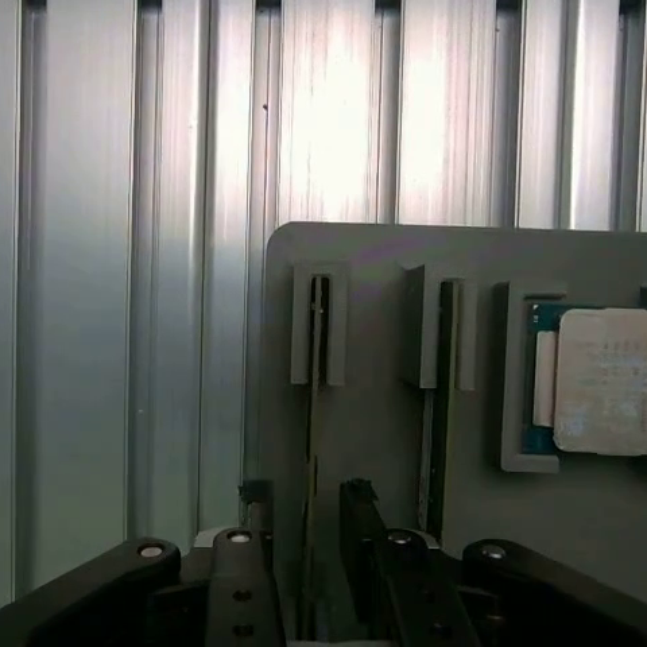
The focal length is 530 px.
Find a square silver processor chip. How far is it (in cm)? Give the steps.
Pixel: (626, 360)
Opposite edges: (623, 455), (630, 308)
Apparent size = √((630 − 623)² + (455 − 308)²) = 147 px
True size ≈ 4.3 cm
Distance = focal length × true size / apparent size = 530 × 4.3 / 147 = 15.5 cm
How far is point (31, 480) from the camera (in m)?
0.180
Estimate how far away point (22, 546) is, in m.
0.181
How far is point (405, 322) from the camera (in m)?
0.168
